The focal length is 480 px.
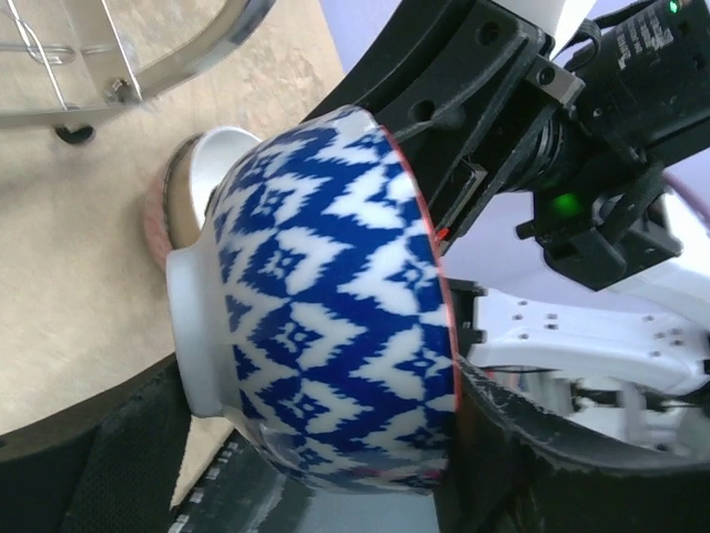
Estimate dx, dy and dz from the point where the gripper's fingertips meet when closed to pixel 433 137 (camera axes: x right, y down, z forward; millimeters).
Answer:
(43, -77, 40)

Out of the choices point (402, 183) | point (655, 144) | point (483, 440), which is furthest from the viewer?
point (655, 144)

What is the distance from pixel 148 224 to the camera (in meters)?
0.290

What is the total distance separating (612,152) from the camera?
0.256 meters

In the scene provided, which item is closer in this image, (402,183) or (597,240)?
(402,183)

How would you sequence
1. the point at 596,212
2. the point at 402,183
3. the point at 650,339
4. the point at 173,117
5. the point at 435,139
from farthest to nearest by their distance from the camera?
the point at 650,339 → the point at 173,117 → the point at 596,212 → the point at 435,139 → the point at 402,183

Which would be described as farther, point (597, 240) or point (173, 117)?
point (173, 117)

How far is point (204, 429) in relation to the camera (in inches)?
3.85

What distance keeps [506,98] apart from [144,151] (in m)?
0.259

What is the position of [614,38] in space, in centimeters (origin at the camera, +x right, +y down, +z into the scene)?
(11.6, -10.2, 21.7)

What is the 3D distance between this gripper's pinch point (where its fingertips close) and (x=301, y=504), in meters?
0.330

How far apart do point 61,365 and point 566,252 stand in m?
0.297

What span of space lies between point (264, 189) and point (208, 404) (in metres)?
0.049

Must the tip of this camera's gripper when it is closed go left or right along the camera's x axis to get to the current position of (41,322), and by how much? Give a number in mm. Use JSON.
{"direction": "left", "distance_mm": 162}

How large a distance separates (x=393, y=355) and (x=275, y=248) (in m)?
0.033

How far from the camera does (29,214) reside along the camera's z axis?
260 mm

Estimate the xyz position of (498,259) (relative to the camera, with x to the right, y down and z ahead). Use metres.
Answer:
(0.222, -0.011, 0.747)

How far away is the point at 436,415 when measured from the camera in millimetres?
88

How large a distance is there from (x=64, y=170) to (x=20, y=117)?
8.7cm

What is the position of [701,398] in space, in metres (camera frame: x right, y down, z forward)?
(0.292, 0.111, 0.405)

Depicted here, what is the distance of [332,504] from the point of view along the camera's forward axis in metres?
0.459

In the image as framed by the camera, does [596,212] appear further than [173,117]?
No

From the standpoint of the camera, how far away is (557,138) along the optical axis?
236 millimetres

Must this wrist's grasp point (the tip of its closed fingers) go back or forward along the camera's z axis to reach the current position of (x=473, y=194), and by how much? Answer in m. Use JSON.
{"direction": "forward", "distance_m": 0.052}

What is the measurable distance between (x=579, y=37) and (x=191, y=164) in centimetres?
21.0

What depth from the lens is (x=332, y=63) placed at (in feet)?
1.990

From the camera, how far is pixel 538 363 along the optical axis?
43.5 centimetres
